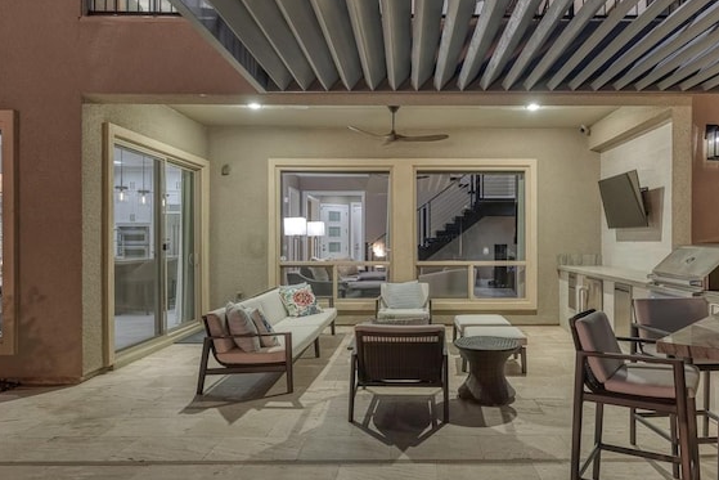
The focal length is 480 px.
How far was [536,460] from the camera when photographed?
9.82 feet

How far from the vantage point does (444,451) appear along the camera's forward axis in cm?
312

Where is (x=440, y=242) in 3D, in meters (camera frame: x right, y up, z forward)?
(1.32, -0.05, 7.82)

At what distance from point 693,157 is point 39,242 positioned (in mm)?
6172

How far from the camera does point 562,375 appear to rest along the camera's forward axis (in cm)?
483

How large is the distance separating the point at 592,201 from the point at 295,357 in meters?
5.35

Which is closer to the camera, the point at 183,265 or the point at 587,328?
the point at 587,328

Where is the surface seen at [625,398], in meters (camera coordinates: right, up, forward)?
(1.25, -0.75, 2.24)

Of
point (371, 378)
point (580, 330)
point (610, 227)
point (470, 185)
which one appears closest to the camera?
point (580, 330)

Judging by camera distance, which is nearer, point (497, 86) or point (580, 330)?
point (580, 330)

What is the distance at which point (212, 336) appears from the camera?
412cm

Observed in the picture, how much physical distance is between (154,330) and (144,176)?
6.40ft

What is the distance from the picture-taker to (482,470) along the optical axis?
113 inches

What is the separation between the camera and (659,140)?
5415 millimetres

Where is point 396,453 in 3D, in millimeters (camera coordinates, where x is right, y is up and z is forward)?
(244, -1397, 3096)

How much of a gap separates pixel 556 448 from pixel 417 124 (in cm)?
506

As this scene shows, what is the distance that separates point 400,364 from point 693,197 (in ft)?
10.5

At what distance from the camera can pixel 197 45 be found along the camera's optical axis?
436 centimetres

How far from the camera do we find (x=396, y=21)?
297 centimetres

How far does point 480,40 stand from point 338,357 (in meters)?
3.74

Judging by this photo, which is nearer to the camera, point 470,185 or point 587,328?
point 587,328

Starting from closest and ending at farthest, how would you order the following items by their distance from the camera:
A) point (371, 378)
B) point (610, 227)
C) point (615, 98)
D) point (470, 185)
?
1. point (371, 378)
2. point (615, 98)
3. point (610, 227)
4. point (470, 185)

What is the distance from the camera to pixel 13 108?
4.52 meters
